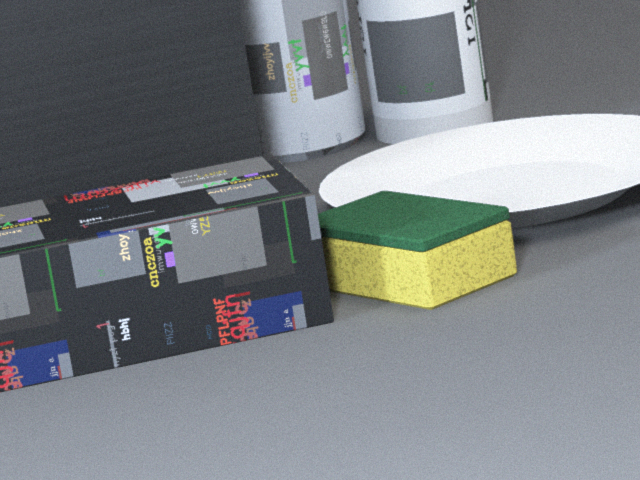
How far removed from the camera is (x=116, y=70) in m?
1.231

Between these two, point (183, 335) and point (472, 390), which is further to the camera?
point (183, 335)

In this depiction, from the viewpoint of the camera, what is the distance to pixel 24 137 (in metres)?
1.222

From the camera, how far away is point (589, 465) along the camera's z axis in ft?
2.904

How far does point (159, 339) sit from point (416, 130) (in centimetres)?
36.8

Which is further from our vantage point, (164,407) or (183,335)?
(183,335)

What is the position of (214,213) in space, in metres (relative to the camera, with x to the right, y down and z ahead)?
(-0.046, -0.012, 1.078)

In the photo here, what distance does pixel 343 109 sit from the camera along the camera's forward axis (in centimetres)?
141.7

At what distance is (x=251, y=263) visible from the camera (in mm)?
1086

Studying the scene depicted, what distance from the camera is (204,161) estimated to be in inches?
49.47

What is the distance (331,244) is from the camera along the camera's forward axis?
113.6cm

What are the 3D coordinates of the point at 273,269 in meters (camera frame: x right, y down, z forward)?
(-0.021, 0.013, 1.089)

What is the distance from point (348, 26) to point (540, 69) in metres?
0.188

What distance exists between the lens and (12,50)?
1211mm

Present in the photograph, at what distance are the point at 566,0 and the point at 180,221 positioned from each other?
30.23 inches

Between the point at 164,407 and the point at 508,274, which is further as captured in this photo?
the point at 508,274

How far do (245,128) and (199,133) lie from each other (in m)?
0.025

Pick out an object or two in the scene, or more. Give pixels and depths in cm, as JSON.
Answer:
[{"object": "plate", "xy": [506, 166], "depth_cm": 131.5}]
